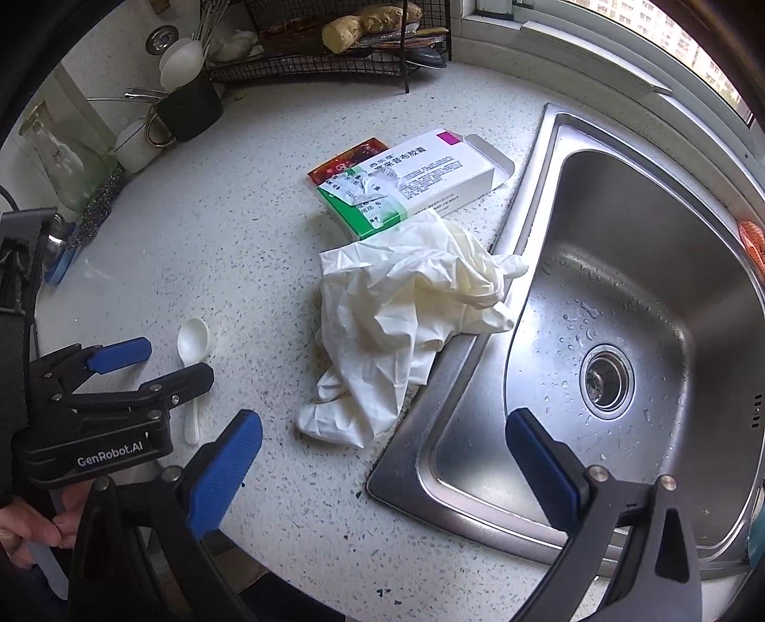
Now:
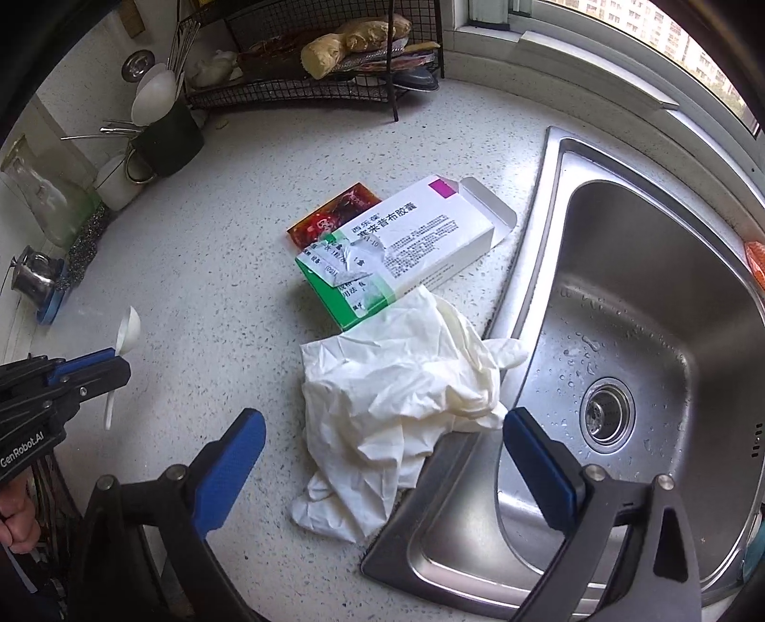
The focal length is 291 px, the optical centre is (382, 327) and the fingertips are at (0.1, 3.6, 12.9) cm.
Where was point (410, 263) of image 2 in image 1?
[421, 189]
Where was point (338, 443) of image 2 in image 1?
[353, 327]
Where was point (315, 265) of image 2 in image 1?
[336, 191]
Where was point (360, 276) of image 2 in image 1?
[376, 197]
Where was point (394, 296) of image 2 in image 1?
[406, 213]
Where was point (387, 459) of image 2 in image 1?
[401, 335]
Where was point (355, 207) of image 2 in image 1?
[371, 155]
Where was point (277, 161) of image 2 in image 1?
[297, 122]
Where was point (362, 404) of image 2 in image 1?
[381, 273]
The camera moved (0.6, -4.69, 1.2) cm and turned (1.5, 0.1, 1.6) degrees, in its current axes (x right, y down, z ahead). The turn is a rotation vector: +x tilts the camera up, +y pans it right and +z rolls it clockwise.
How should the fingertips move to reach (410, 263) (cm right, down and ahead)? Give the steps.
In image 1: (421, 189)
Lens distortion: too large to triangulate
Depth by eye ≈ 15.7 cm
Right of the camera = (x − centre x) × depth / focal length = (410 − 382) × 15.7 / 291 = 1.5 cm
Down from the camera = (y − centre y) × depth / focal length = (263 − 327) × 15.7 / 291 = -3.5 cm
Offset = (right, down, depth) − fingertips = (1.5, -3.5, 15.7) − (0.1, 3.6, 12.9) = (1.4, -7.1, 2.8) cm
Would closing now pinch that exact spot? no
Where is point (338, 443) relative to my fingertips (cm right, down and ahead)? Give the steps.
In image 1: (353, 327)
Lens distortion: small
Without the rotation = (353, 327) rotated by (-1.5, -0.1, -1.6) degrees = (353, 335)
Disparity in y = 335 − 443 = -108 px
Pixels from centre = 335 − 327 = 8 px
Depth = (focal length × move down − pixels from centre × move ahead) / disparity = (291 × (-4.69) − 8 × 1.2) / (-108) = (-1364.79 − 9.6) / (-108) = -1374.39 / (-108) = 12.7 cm
Right of the camera ≈ -2.0 cm
Down from the camera ≈ 5.4 cm
Offset = (right, down, depth) − fingertips = (-2.0, 5.4, 12.7) − (0.1, 3.6, 12.9) = (-2.1, 1.8, -0.2) cm
Would closing now pinch that exact spot? maybe
